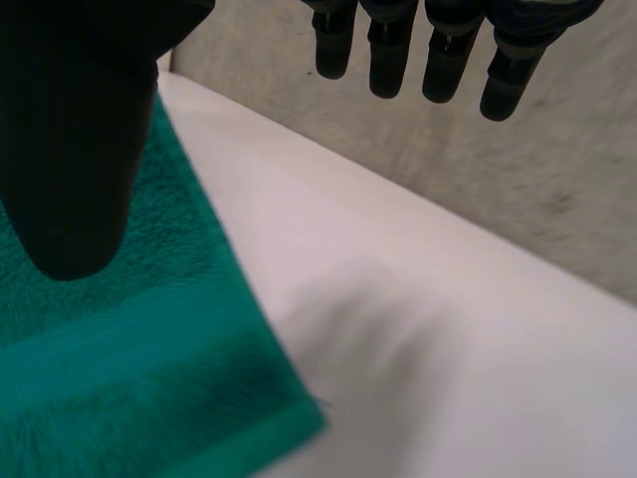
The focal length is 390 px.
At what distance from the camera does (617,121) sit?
1.399 ft

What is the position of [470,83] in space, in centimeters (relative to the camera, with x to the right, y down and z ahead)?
(20.0, -19.6, 50.2)

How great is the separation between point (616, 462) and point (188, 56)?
2.949 ft

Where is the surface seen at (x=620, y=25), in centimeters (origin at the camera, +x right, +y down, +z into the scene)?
(31.7, -21.8, 40.3)

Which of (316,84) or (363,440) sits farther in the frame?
(316,84)

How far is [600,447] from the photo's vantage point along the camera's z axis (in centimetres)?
23.9

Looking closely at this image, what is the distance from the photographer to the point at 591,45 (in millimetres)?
421

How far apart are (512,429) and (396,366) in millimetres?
77

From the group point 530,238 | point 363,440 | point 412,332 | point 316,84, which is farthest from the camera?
point 316,84

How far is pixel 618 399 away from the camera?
11.28 inches

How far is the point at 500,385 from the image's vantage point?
0.268 m

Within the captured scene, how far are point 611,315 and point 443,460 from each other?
1.035 ft

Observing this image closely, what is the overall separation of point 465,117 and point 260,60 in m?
0.386

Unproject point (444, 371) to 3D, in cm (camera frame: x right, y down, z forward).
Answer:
(8.8, 9.3, 26.6)

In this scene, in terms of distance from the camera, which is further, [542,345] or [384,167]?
[384,167]

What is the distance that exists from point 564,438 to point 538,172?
34.2 centimetres

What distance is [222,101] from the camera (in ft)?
2.420

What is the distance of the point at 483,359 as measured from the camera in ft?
0.936

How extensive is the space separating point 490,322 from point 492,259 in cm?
13.1

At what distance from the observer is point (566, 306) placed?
393mm

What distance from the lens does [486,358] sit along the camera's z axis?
0.288 meters

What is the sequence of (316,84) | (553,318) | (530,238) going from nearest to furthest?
(553,318) → (530,238) → (316,84)

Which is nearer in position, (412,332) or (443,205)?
(412,332)
